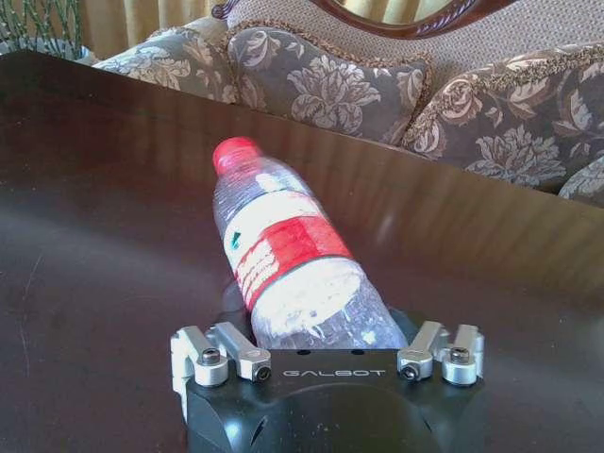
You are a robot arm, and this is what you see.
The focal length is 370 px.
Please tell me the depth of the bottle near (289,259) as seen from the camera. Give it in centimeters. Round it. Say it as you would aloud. eighteen centimetres
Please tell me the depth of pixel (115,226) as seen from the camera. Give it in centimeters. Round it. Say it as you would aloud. twenty-six centimetres
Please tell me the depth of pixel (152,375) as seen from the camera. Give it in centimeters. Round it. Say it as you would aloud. nineteen centimetres
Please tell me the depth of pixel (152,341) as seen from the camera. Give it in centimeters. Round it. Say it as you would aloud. twenty centimetres
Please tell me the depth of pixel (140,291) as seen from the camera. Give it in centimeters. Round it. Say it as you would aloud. twenty-two centimetres
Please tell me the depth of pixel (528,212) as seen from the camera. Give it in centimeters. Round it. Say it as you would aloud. thirty-five centimetres
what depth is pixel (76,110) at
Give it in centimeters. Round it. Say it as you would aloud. thirty-six centimetres
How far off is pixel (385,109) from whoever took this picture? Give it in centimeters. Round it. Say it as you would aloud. one hundred twenty-six centimetres
